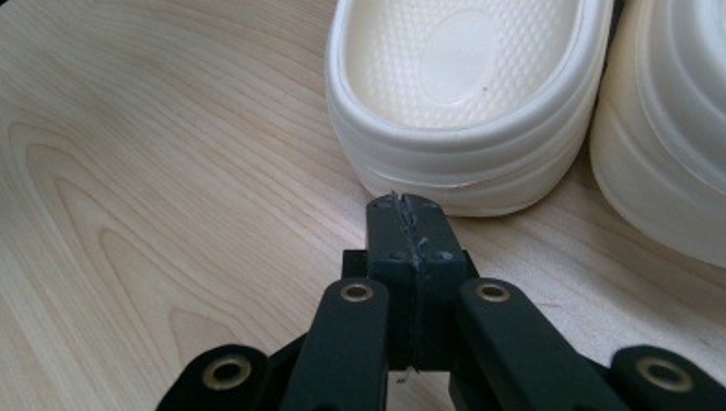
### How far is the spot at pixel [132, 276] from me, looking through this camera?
161 millimeters

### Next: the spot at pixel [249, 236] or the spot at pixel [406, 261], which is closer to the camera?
the spot at pixel [406, 261]

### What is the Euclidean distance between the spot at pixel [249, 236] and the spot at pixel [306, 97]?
71 millimeters

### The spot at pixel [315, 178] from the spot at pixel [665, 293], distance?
123 millimeters

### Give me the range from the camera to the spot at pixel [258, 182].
170 millimeters

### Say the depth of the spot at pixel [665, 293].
115 millimeters

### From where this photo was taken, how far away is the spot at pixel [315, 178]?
164 millimeters

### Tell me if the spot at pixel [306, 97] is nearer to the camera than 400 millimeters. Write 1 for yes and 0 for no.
1

